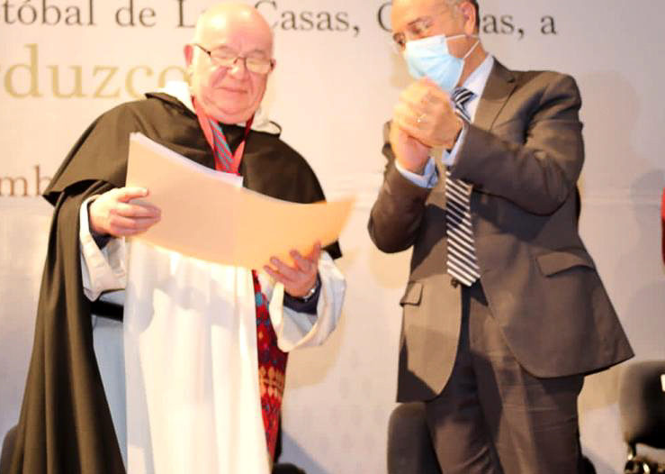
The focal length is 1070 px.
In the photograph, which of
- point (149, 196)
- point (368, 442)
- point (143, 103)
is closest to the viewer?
point (149, 196)

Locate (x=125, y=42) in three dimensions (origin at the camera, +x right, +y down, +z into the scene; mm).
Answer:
(-1042, -977, 5405)

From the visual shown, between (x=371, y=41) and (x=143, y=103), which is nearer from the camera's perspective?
(x=143, y=103)

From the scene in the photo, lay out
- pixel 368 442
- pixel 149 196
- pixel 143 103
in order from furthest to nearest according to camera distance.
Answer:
pixel 368 442 → pixel 143 103 → pixel 149 196

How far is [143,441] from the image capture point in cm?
279

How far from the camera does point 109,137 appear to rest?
3020 mm

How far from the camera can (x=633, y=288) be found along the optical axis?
224 inches

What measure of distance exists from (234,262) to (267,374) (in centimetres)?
45

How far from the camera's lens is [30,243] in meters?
5.27

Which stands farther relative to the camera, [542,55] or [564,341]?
[542,55]

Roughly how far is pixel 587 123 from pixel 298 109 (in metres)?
1.57

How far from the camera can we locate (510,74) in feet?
10.8

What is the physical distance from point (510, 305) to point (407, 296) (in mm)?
370

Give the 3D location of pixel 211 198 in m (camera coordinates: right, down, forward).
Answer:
(-0.29, -0.09, 2.56)

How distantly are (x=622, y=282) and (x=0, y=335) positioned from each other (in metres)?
3.19

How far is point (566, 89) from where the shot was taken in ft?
10.4

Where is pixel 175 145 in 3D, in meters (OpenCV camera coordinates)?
(-0.44, -0.25, 2.98)

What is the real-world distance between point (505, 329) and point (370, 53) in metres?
2.91

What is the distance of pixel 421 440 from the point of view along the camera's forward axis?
3614 millimetres

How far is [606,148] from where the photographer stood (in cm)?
573

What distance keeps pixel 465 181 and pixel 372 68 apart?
9.01 feet

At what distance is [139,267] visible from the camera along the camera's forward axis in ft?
9.44
